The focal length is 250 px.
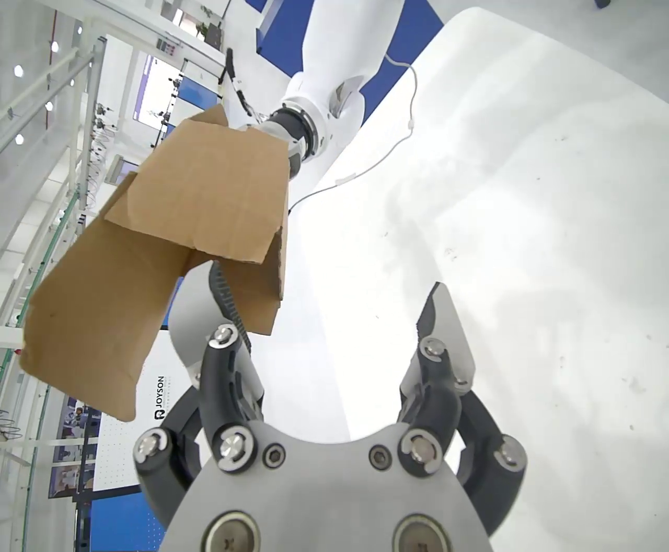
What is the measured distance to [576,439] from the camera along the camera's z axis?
231 millimetres

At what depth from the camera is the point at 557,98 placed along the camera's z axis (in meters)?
0.294

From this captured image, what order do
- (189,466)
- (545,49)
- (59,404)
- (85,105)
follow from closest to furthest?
(189,466) < (545,49) < (59,404) < (85,105)

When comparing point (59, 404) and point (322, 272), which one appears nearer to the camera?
point (322, 272)

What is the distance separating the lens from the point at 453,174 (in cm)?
39.4

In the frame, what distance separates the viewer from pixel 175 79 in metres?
5.659

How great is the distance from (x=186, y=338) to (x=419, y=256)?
0.395 meters

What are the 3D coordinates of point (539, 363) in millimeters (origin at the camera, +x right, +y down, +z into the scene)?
(244, 91, 272)

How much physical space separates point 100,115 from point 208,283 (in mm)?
8247

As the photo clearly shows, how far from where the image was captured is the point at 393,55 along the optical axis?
1.181 meters

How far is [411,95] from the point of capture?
490mm

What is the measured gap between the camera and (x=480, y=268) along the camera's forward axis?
34.0cm

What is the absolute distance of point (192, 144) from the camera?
6.43 inches

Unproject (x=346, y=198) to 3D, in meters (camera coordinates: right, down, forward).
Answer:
(0.050, -0.197, 0.590)

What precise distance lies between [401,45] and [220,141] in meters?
1.501

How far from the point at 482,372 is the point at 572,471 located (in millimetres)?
128

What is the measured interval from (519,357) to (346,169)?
517mm

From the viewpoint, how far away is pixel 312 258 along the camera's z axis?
64.6 cm

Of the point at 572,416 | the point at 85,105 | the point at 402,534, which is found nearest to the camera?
the point at 402,534

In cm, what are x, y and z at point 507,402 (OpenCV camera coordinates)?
(21.8, 14.3, 28.7)

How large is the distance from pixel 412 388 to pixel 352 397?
1.394 ft

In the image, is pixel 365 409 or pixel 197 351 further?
pixel 365 409
